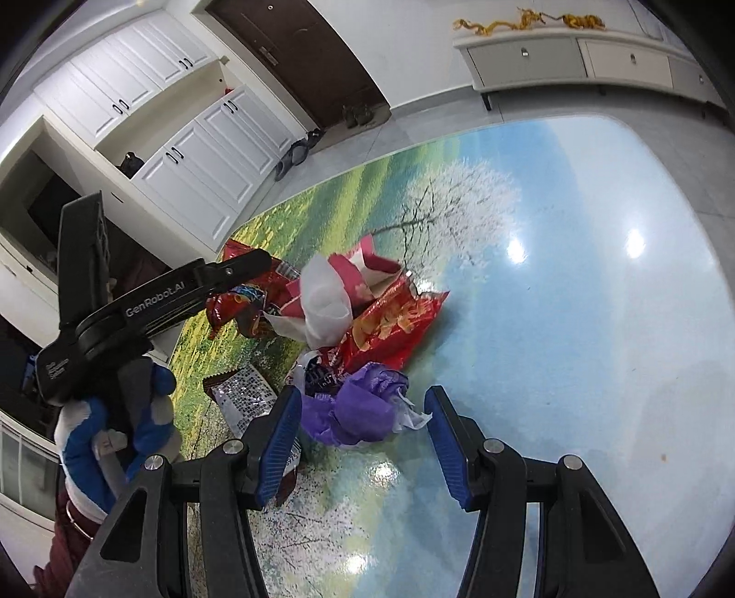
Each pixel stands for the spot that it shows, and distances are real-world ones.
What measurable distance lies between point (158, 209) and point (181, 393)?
5.636 ft

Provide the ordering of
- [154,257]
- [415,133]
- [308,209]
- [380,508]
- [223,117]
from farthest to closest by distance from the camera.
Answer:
[154,257]
[223,117]
[415,133]
[308,209]
[380,508]

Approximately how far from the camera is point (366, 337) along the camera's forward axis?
0.143 metres

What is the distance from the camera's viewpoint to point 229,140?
5.623 ft

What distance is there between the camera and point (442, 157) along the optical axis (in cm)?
22.0

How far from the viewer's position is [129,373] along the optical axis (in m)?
0.100

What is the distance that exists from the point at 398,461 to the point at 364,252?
0.111 meters

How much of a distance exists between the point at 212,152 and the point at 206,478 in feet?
7.504

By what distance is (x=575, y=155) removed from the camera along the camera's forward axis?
0.139 m

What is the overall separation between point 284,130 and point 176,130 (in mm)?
1019

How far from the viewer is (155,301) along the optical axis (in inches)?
4.42

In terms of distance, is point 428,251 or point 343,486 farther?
point 428,251

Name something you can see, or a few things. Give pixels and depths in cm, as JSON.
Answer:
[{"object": "red snack bag", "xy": [395, 327], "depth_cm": 14.2}, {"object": "silver patterned packet", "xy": [243, 391], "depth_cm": 16.5}, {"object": "white bag", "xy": [325, 298], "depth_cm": 13.6}, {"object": "crumpled purple wrapper", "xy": [363, 404], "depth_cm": 11.1}]

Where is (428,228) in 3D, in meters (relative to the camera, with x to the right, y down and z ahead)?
(0.046, -0.064, 0.187)

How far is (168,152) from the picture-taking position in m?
1.324

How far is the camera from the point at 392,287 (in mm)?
151

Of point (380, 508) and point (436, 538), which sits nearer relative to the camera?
point (436, 538)

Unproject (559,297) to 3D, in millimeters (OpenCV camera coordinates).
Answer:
(97, -11, 115)
